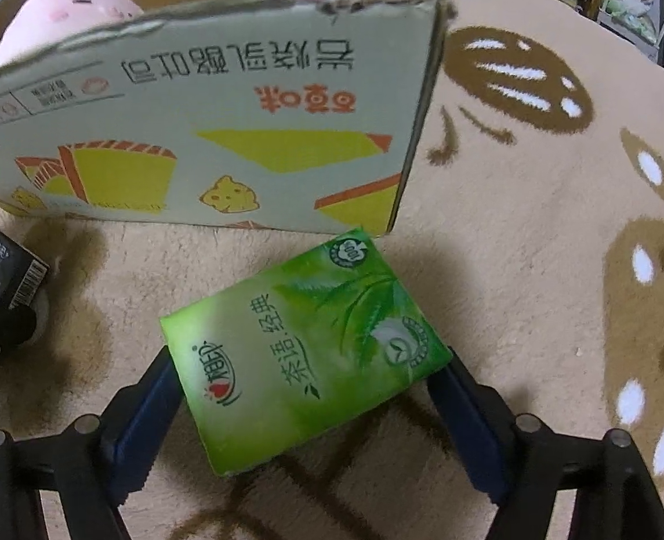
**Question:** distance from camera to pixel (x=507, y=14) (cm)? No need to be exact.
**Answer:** 23 centimetres

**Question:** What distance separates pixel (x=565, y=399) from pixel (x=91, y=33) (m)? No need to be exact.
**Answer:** 0.21 metres

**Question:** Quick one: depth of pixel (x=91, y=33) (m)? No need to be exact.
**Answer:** 0.06 metres

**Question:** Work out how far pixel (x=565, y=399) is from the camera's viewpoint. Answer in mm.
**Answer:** 126 millimetres

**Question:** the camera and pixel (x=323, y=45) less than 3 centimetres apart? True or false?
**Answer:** False

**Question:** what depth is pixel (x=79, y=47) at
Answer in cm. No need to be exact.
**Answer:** 6 centimetres

